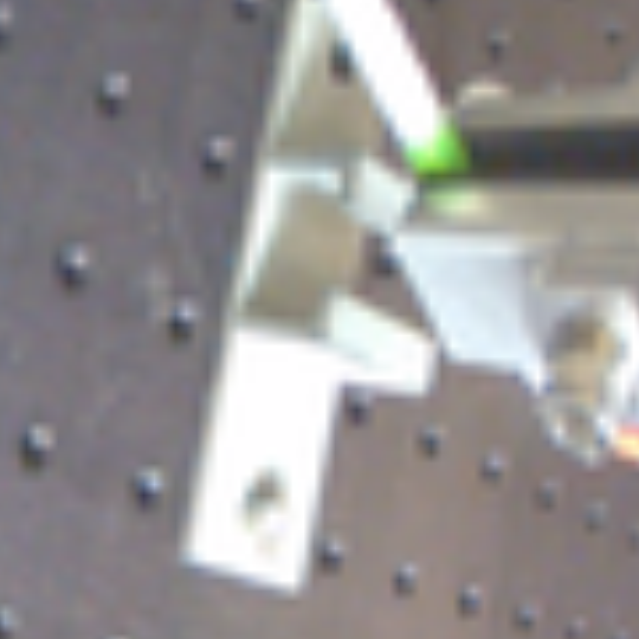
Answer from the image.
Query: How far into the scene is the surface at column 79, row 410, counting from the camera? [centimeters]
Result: Roughly 19.4 cm
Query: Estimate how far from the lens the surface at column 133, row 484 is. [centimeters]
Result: Roughly 20.2 cm
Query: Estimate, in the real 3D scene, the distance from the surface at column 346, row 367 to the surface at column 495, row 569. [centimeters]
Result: Roughly 8.9 cm
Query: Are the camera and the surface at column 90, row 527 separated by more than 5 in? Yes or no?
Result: Yes
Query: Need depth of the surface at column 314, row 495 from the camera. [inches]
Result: Roughly 9.2 in
